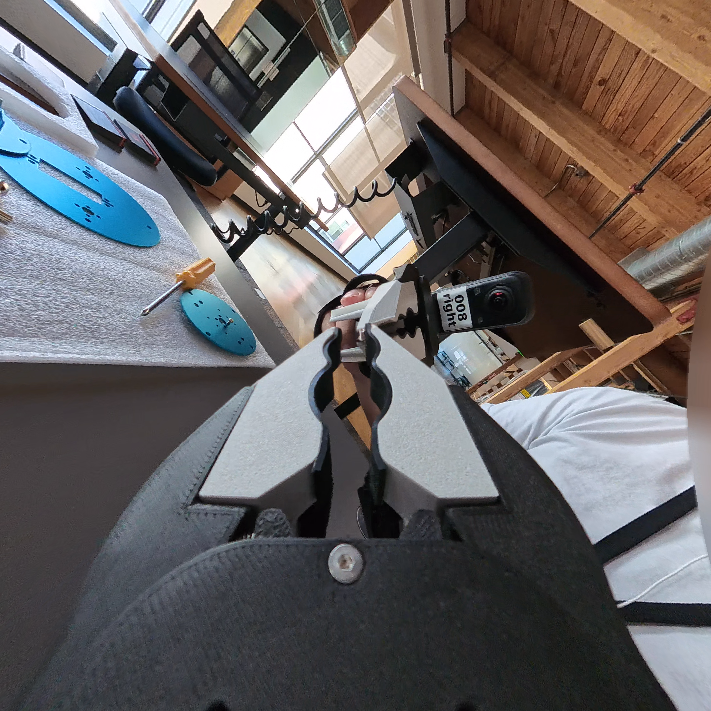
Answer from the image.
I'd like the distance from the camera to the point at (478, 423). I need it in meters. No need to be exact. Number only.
0.08

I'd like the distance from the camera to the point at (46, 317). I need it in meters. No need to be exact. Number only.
0.16

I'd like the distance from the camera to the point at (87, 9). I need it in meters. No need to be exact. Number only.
2.12

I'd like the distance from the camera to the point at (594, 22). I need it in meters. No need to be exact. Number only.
2.50

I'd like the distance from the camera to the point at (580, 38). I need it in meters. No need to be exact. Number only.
2.68

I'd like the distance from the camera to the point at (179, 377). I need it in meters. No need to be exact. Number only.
0.21

